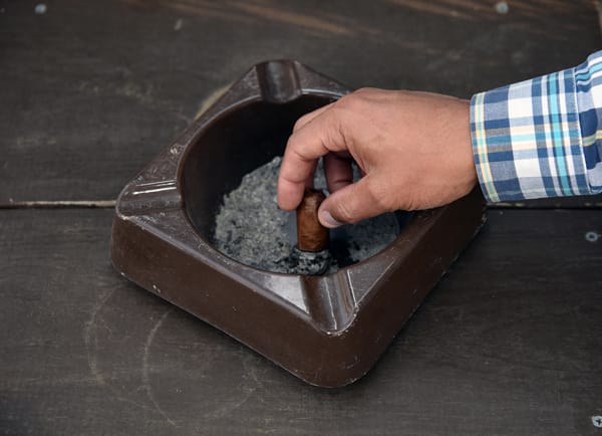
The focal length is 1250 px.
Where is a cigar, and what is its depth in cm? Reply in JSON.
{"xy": [311, 236], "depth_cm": 91.2}
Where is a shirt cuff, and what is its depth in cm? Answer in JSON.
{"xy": [529, 140], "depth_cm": 83.2}
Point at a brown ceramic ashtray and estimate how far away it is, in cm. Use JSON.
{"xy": [265, 298], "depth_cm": 85.0}
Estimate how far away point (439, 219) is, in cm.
88.9
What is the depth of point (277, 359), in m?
0.88
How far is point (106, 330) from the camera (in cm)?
91.5
